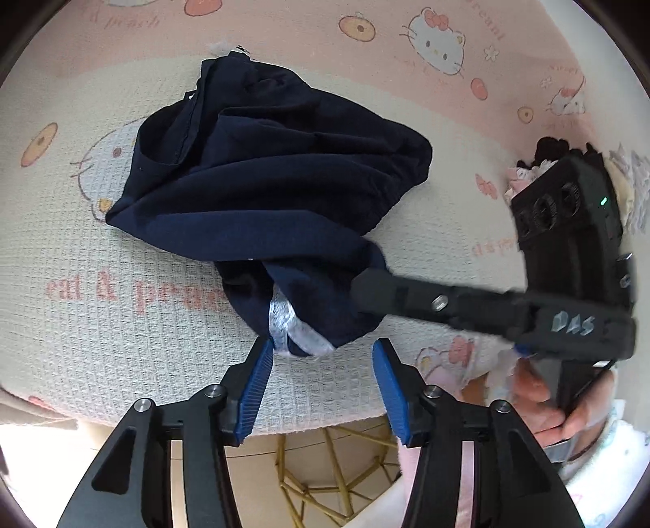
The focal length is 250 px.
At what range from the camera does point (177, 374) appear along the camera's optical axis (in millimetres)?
144

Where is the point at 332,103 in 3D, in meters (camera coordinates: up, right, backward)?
(0.154, 0.010, -0.185)

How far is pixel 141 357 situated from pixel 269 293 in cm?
10.5

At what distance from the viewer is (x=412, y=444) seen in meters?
0.064

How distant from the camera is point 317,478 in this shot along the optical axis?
746 mm

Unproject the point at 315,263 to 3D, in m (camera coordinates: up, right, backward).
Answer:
(0.007, -0.003, -0.126)

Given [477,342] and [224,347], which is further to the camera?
[477,342]

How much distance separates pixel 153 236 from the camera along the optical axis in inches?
5.39

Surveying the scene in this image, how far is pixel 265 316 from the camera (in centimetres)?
14.0

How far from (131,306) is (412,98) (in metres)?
0.447

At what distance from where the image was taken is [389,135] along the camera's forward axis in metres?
0.202

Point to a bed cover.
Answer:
(102, 325)

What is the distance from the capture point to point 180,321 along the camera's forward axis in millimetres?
152

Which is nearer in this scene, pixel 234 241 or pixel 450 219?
pixel 234 241

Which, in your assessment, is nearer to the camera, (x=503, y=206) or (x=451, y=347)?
(x=451, y=347)

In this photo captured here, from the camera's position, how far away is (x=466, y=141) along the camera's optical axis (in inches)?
12.96

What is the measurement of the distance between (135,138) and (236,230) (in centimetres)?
16.7

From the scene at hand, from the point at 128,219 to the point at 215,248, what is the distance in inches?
3.19
